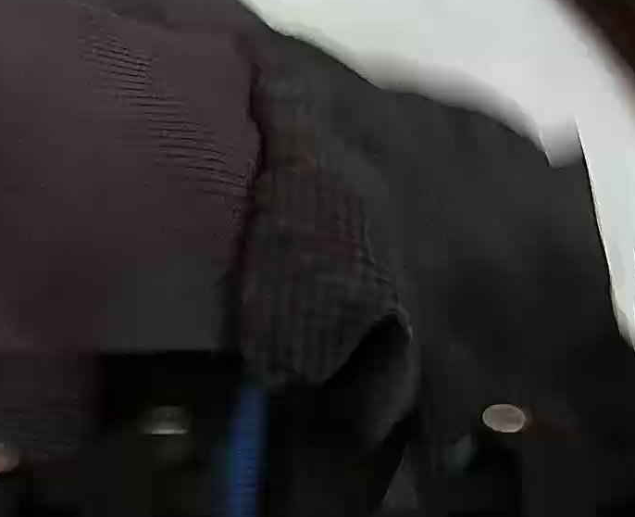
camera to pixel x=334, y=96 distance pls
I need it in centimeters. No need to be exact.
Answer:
33 cm
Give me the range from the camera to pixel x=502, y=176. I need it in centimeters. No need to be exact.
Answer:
34 cm
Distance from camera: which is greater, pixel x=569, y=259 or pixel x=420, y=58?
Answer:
Pixel x=420, y=58
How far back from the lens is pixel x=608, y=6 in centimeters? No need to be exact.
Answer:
87 cm
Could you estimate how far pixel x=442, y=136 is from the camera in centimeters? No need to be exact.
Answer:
35 cm
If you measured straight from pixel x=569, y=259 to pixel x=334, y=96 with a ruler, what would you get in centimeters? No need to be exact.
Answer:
17 cm
